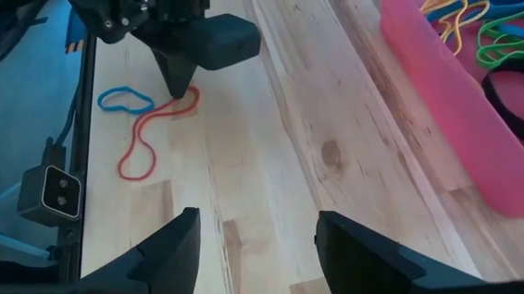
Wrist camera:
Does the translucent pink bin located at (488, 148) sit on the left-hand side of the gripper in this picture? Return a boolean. False
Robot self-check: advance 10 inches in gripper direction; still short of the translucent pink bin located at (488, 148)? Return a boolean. False
